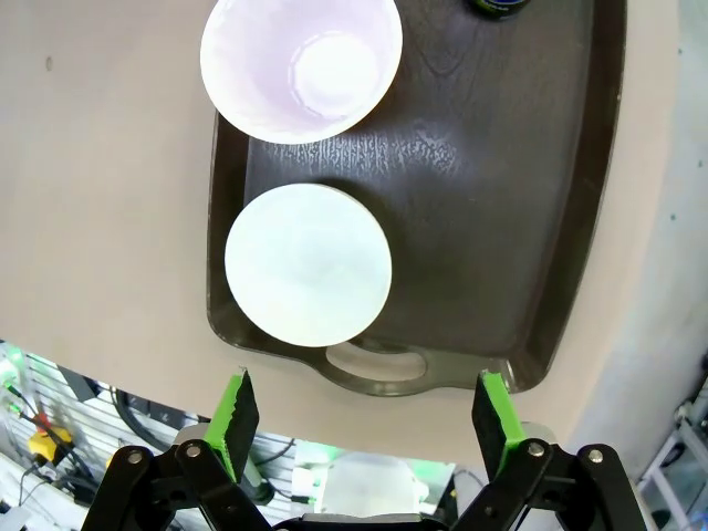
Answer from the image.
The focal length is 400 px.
Q1. Find the depth of the point at [667, 50]. Report lengths in cm.
A1. Approximately 22.7cm.

Q2. Can you tell how far the point at [690, 196] is from the camera (cm)?
A2. Approximately 105.2cm.

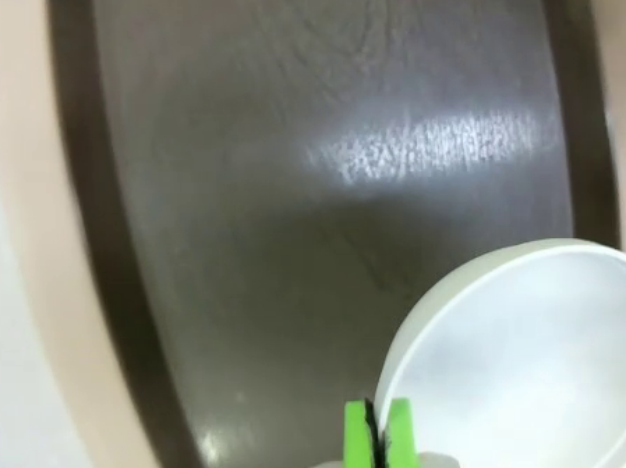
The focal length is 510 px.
Q3. Find the depth of the point at [625, 291]. Report lengths in cm.
A3. Approximately 14.2cm.

Q4. Can you tell how far the point at [559, 382] is from the camera (cm)?
A4. Approximately 15.8cm.

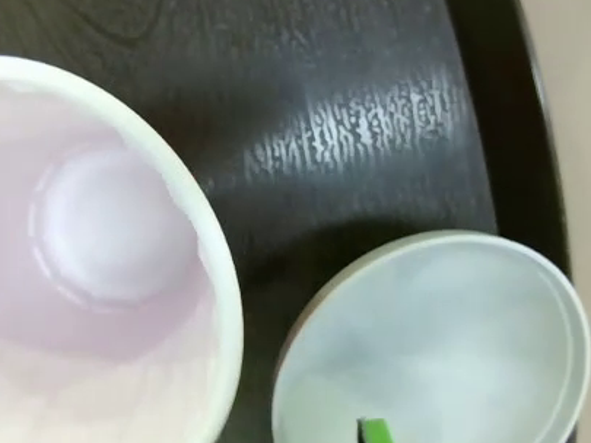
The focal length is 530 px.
Q5. Find the depth of the point at [520, 414]. Report lengths in cm.
A5. Approximately 16.6cm.

Q6. Can you tell how far the point at [340, 228] is from the camera (cm)?
A6. Approximately 19.2cm.

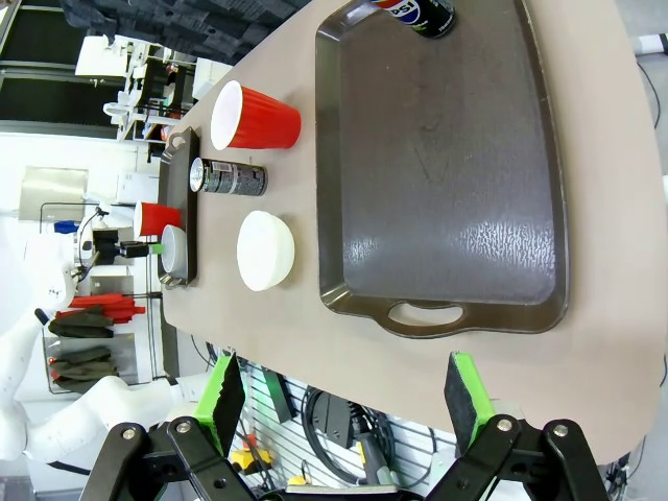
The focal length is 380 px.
Q7. Find the depth of the point at [450, 138]. Report lengths in cm.
A7. Approximately 33.7cm.

Q8. Can you tell how far the point at [267, 253] is from the camera (cm)?
A8. Approximately 51.0cm.

